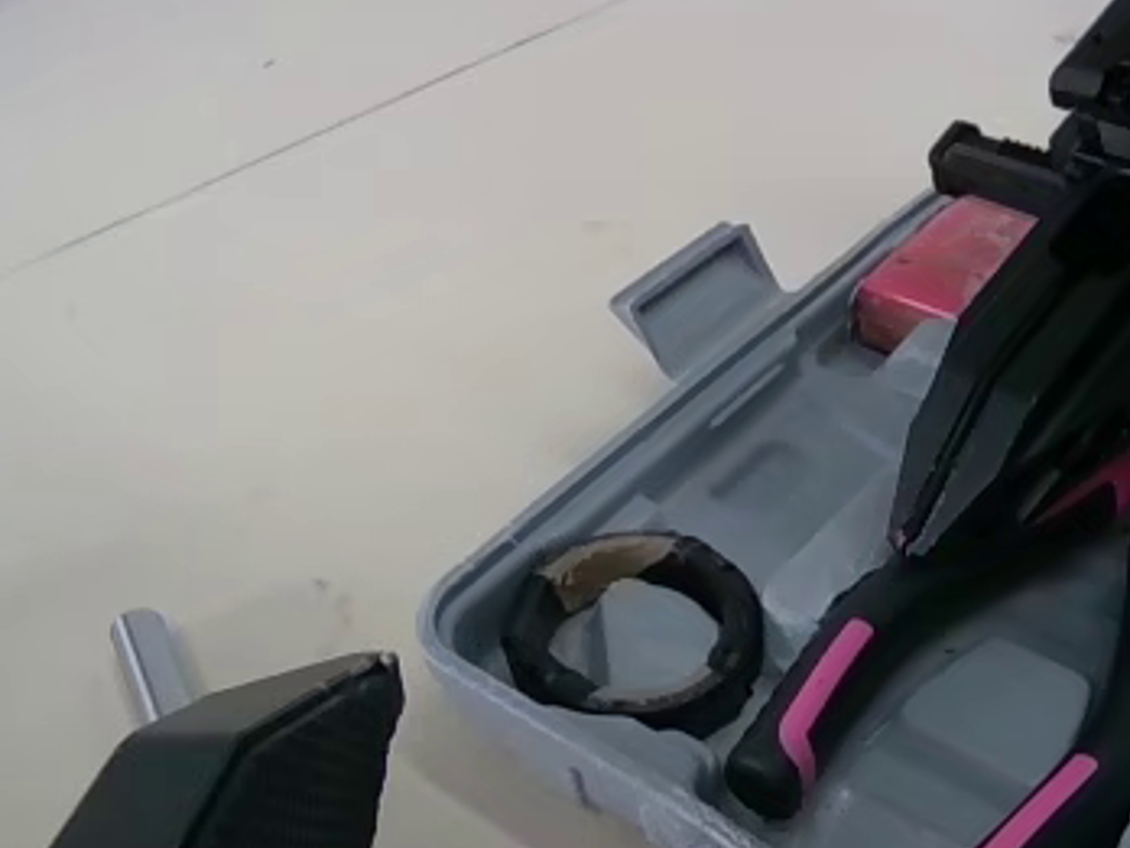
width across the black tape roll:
5 centimeters
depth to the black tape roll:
23 centimeters
